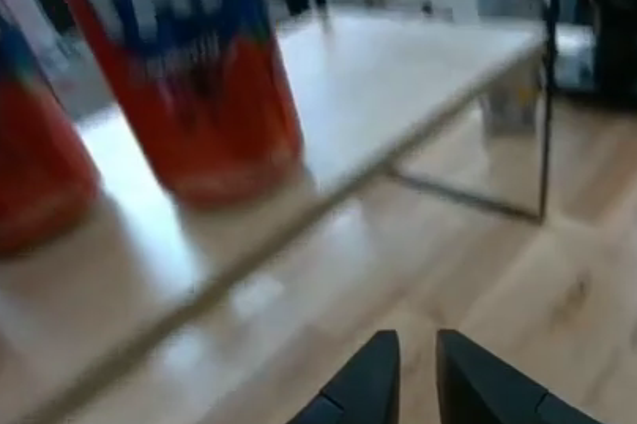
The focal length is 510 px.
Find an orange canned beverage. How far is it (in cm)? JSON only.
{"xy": [178, 33], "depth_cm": 16.8}
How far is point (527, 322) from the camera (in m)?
0.328
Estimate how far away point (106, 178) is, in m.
0.243
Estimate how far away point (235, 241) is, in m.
0.190
